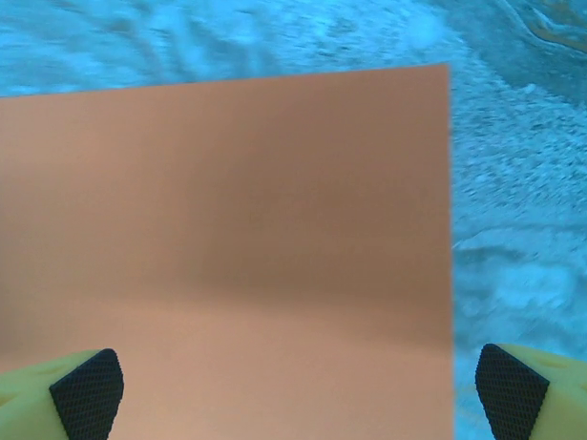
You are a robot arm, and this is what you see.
[request] Can you tell how far the sheet at <226, 252> is from the camera? Report lengths in m. Answer in a sentence.
[reply] It's about 0.137 m away.
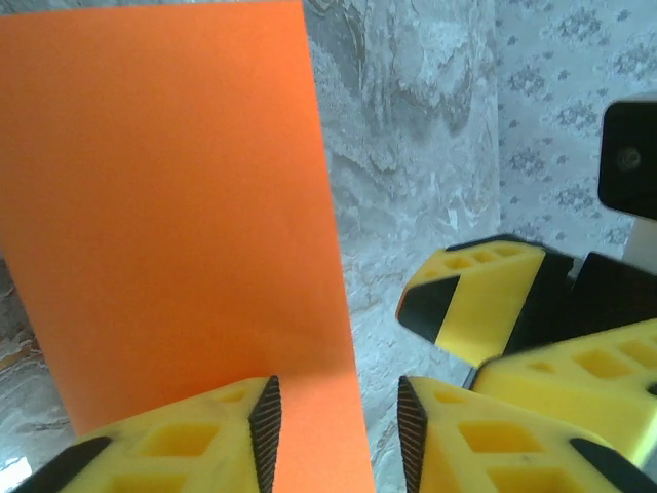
[request] Can you tell how far point <415, 316> is from the camera? Report lengths in m. Answer in a sentence.
[reply] It's about 0.148 m away.
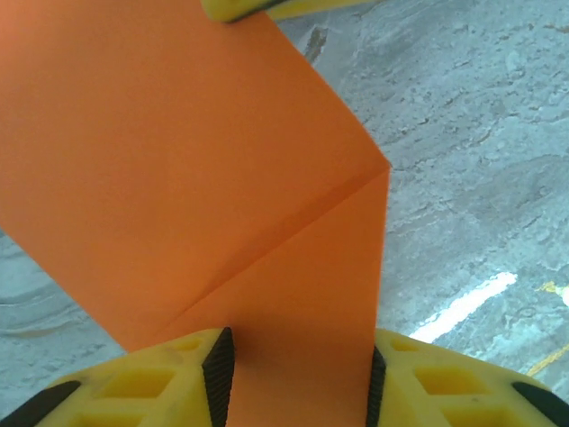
[request] Can you tell how far the paper at <177, 151> is from the camera? Report lengths in m. Answer in a sentence.
[reply] It's about 0.088 m away.
